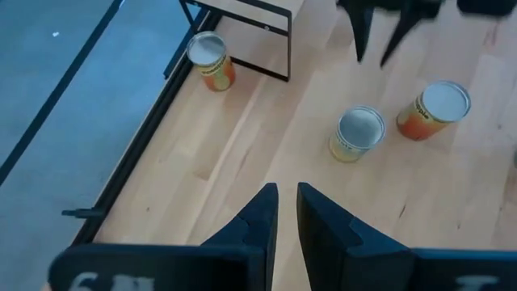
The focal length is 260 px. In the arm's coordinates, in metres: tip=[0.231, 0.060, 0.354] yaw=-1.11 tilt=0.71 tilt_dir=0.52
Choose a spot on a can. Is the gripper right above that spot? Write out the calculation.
Can: pixel (207, 55)
Where the gripper would land: (278, 234)
Offset right in the image ≈ -0.116 m
Offset up in the image ≈ 0.290 m
Image right, in the arm's axes = (cos(yaw), sin(yaw)) = (cos(-1.11), sin(-1.11)) = (0.445, -0.896)
Image up, in the arm's axes = (-sin(yaw), cos(yaw)) = (0.896, 0.445)
Move = offset right * image right + offset up * image up = -0.116 * (0.445, -0.896) + 0.290 * (0.896, 0.445) = (0.208, 0.233) m
New position = tip + move = (0.231, 0.060) + (0.208, 0.233) = (0.439, 0.293) m
Distance to move = sqrt(0.208^2 + 0.233^2) = 0.312 m
Lined up (within 0.02 m)? 0.312 >= 0.02, so no
